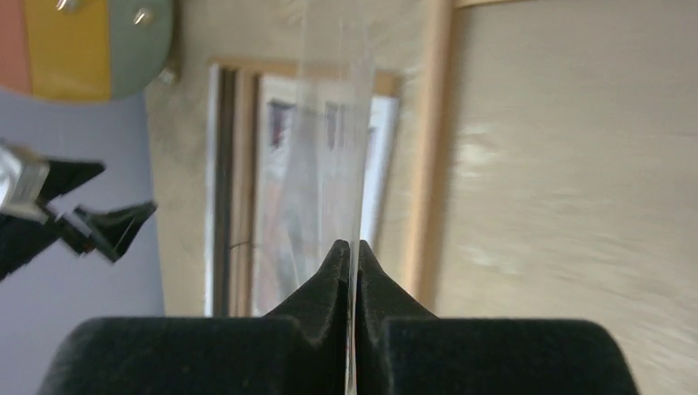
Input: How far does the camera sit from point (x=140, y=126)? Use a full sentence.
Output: The camera is separated from point (x=140, y=126) by 27.5 in.
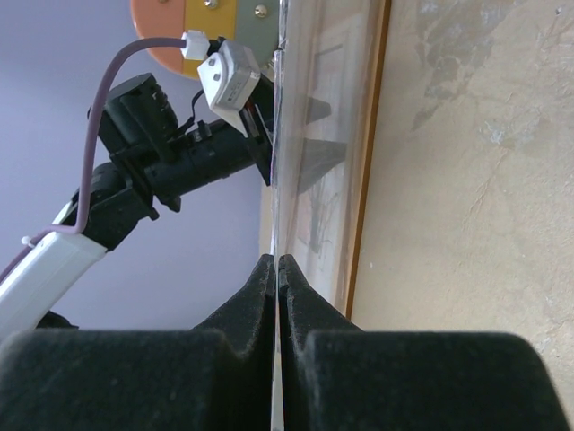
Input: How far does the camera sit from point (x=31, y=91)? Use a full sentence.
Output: The camera is separated from point (x=31, y=91) by 28.2 in.
